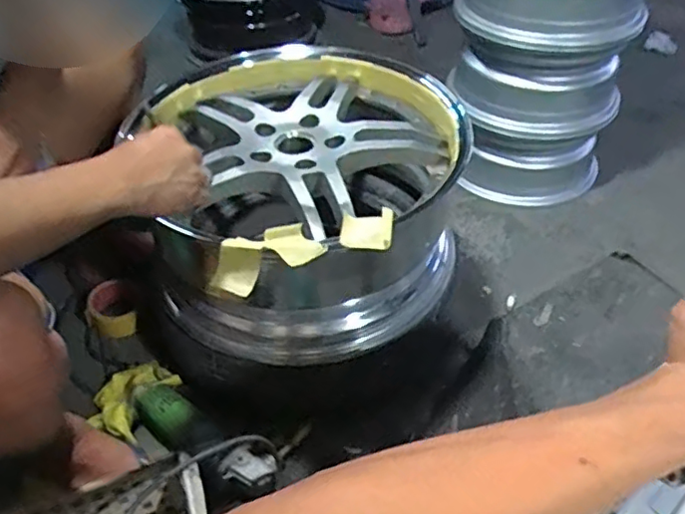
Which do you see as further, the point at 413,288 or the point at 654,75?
the point at 654,75

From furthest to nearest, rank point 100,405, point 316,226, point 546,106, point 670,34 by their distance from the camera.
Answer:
1. point 670,34
2. point 546,106
3. point 100,405
4. point 316,226

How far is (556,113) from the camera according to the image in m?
1.26

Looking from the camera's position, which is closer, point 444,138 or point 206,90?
point 444,138

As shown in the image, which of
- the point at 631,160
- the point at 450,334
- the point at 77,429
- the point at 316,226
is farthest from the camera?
the point at 631,160

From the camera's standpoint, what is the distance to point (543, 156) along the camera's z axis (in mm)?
1288

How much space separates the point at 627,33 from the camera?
1.15 m

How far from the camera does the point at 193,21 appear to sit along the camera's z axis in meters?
1.74

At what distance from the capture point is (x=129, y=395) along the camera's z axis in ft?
3.11

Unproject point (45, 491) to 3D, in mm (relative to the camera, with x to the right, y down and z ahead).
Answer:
(-371, 293, 767)

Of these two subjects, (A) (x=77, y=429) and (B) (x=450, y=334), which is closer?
(A) (x=77, y=429)

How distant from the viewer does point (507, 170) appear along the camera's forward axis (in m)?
1.28

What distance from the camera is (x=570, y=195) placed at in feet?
4.34

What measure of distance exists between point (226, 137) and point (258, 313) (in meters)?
0.26

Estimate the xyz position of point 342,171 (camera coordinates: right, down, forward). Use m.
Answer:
(0.000, -0.116, 0.835)

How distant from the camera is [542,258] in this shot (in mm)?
1192

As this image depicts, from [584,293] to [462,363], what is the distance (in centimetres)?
27.6

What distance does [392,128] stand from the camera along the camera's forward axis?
0.88m

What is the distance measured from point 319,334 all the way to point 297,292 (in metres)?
0.07

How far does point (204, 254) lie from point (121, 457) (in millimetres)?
331

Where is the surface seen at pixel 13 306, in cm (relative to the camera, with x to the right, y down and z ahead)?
(-27.6, 4.1, 51.5)

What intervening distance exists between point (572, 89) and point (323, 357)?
0.78 metres

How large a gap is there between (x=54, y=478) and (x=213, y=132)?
0.52 metres
